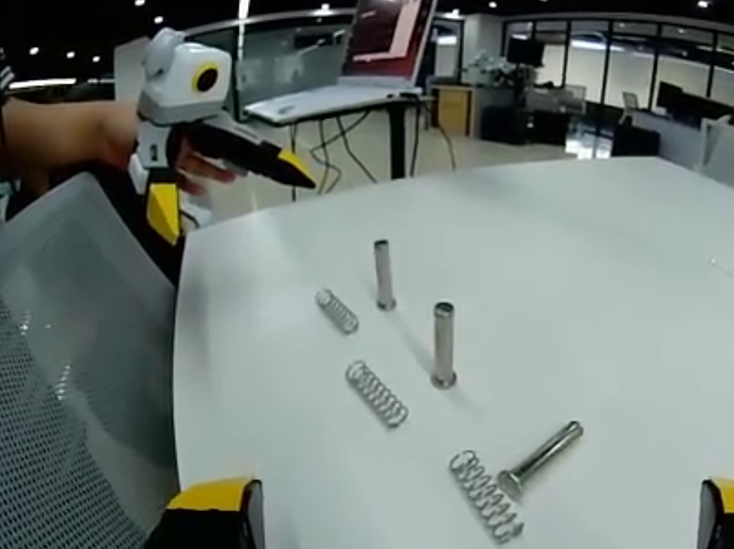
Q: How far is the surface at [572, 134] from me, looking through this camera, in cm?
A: 477.2
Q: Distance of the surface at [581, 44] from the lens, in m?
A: 4.422
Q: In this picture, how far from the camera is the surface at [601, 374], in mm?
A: 221
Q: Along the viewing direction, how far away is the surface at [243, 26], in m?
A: 4.811
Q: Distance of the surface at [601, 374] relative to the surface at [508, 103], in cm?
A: 554.3
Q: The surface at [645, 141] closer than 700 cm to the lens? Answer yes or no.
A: Yes
